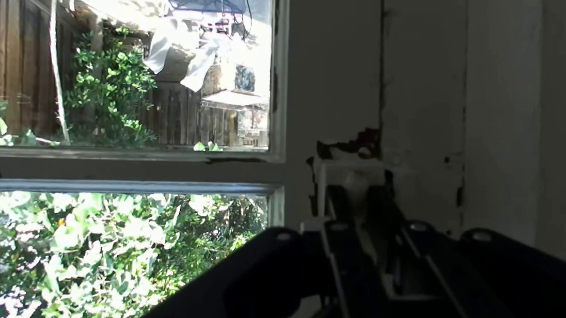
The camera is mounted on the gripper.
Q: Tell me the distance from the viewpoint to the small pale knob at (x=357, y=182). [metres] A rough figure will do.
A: approx. 0.17 metres
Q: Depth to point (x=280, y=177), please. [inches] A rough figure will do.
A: approx. 7 inches
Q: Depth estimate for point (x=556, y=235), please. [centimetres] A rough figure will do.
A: approx. 16 centimetres
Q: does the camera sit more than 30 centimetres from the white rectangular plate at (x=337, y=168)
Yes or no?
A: no
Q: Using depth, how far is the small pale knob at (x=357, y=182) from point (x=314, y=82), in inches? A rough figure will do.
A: approx. 2 inches
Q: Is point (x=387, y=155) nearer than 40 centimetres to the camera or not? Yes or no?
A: yes
